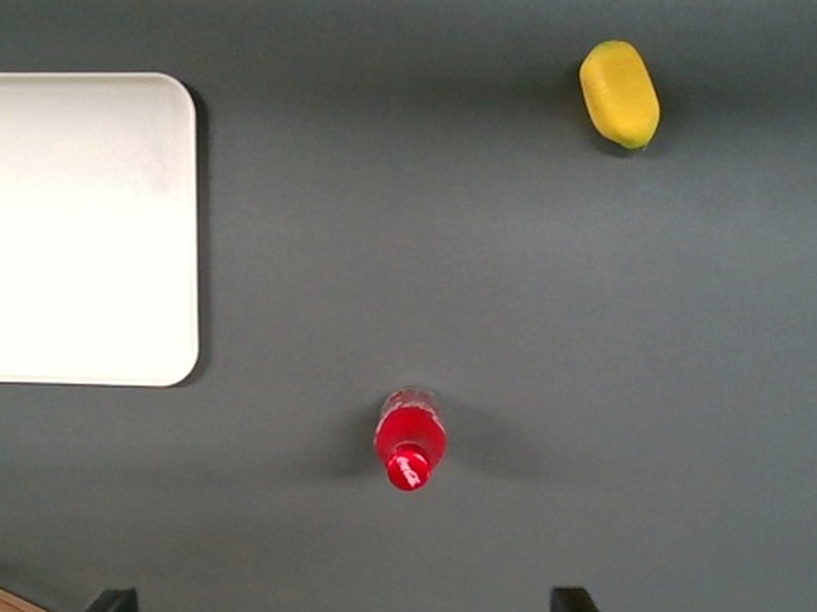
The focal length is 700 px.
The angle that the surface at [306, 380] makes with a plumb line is 90 degrees.
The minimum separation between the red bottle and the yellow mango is 24.8 cm.
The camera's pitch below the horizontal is 87 degrees.
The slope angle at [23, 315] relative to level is 0 degrees.
